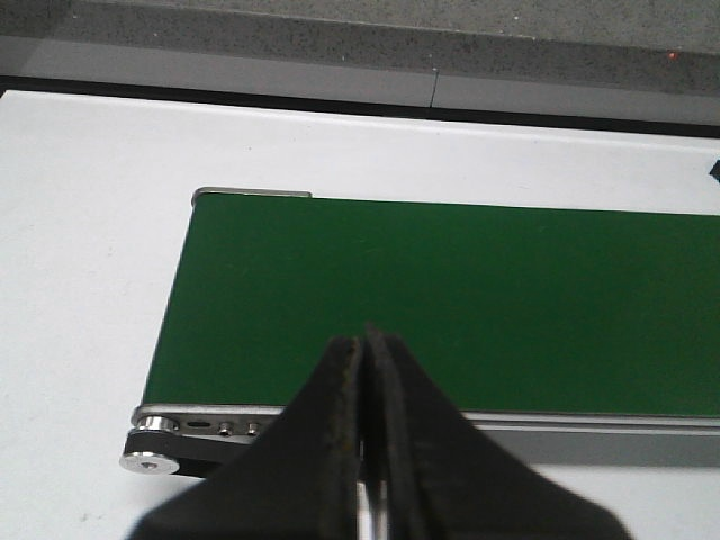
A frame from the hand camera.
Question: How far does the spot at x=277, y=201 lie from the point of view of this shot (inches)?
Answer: 14.7 in

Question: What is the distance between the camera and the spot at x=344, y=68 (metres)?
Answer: 0.515 m

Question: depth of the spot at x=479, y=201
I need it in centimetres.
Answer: 48.5 cm

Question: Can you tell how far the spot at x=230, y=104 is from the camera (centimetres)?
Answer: 54.9 cm

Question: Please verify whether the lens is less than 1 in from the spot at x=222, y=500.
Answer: no

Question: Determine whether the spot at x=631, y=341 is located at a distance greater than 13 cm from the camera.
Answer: yes

